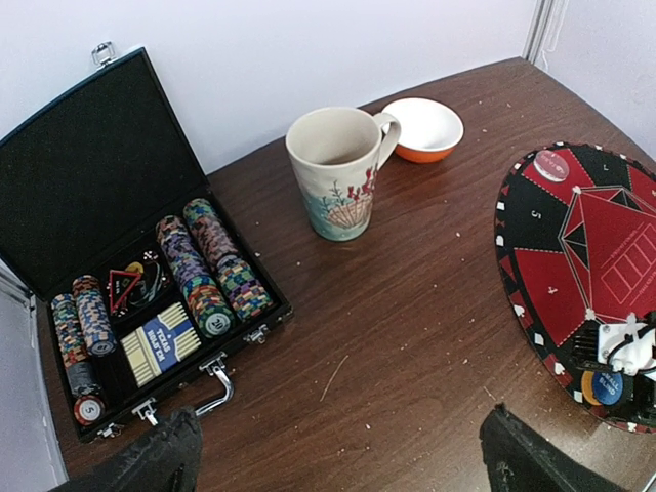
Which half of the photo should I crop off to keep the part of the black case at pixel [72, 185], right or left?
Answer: right
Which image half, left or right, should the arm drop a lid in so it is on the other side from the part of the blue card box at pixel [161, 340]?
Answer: right
